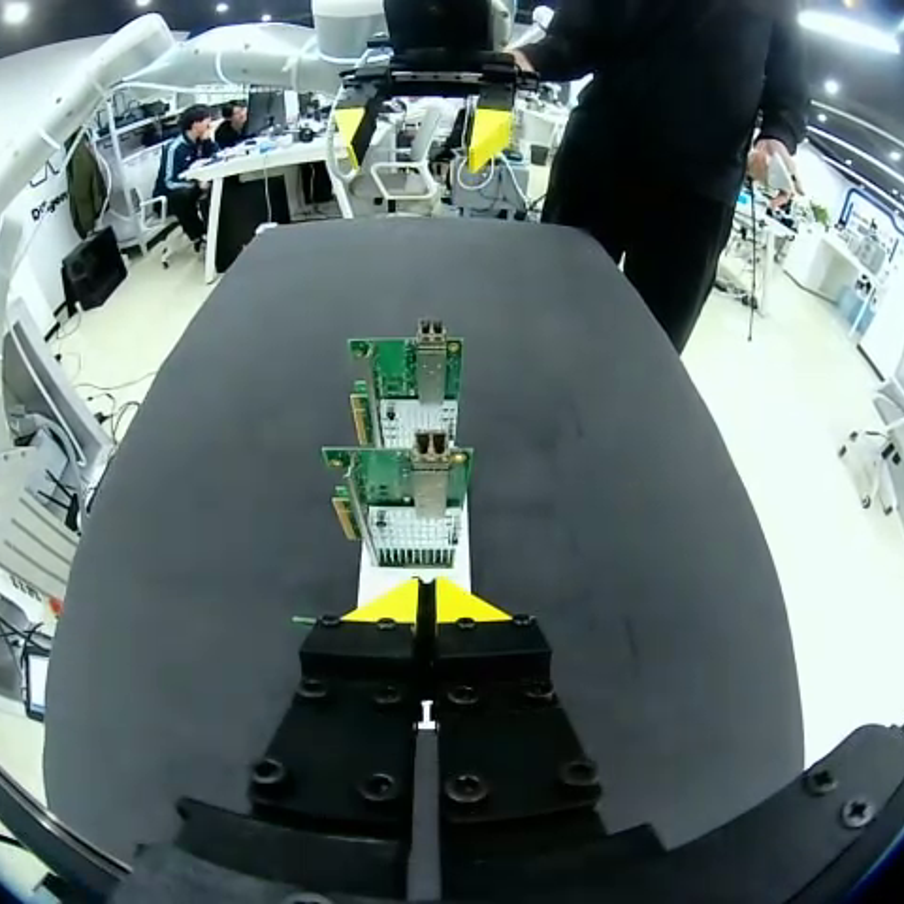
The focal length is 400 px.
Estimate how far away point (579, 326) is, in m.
0.467
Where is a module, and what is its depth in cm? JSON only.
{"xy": [398, 498], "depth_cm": 19.7}
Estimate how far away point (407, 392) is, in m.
0.243
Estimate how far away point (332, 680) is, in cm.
8.0
